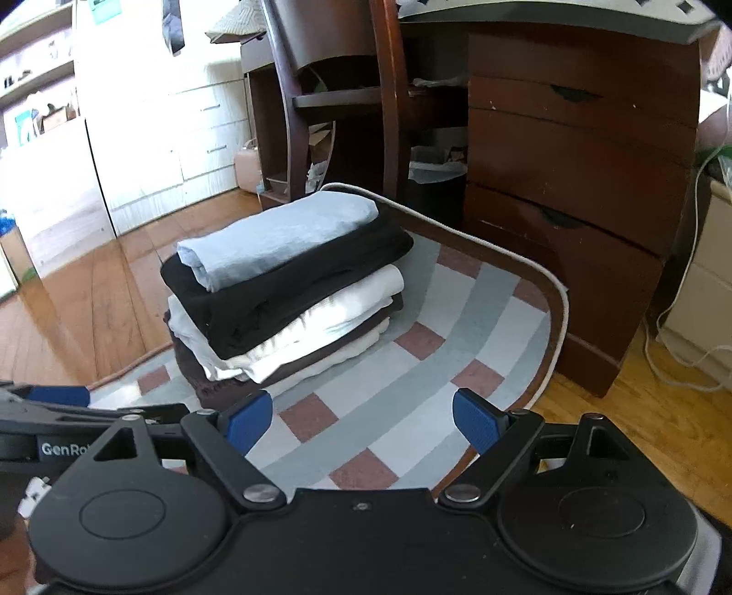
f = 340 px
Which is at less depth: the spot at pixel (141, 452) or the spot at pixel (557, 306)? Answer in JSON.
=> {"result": "spot at pixel (141, 452)"}
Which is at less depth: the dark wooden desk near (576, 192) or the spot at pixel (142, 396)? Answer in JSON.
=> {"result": "dark wooden desk near (576, 192)"}
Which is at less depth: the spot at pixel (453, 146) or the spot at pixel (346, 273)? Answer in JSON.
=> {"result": "spot at pixel (346, 273)"}
